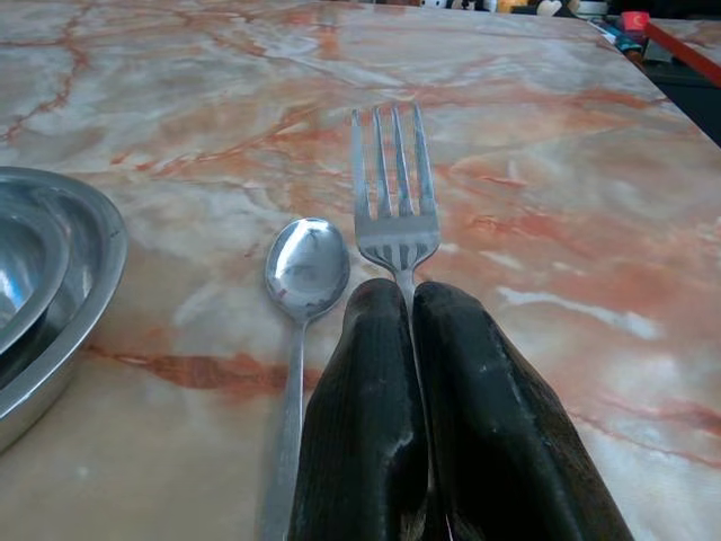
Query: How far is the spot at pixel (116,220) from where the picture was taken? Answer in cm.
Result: 18.1 centimeters
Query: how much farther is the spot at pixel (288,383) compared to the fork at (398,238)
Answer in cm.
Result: 5.0 centimeters
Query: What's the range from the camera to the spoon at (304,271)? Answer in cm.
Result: 21.0 centimeters
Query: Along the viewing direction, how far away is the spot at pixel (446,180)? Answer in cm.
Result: 30.2 centimeters
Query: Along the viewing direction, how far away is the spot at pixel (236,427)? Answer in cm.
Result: 16.4 centimeters
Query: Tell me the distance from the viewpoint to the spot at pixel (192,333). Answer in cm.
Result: 19.6 centimeters
